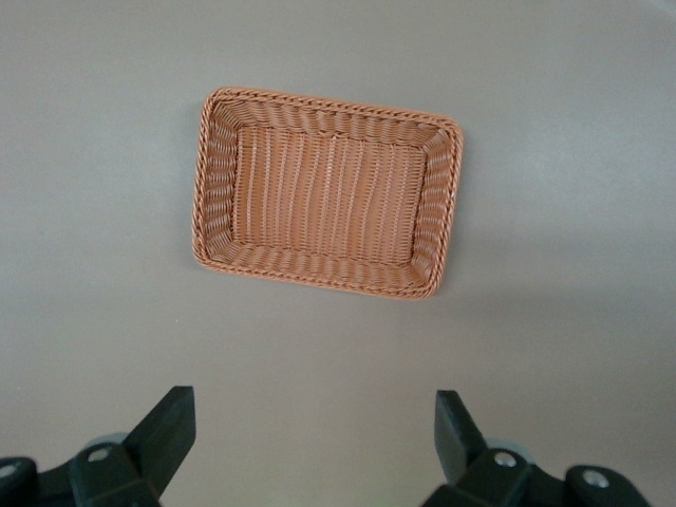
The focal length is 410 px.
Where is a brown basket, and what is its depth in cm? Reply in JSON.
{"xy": [217, 180], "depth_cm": 57.2}
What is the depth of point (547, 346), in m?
0.63
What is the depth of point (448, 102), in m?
0.58
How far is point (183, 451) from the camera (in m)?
0.14
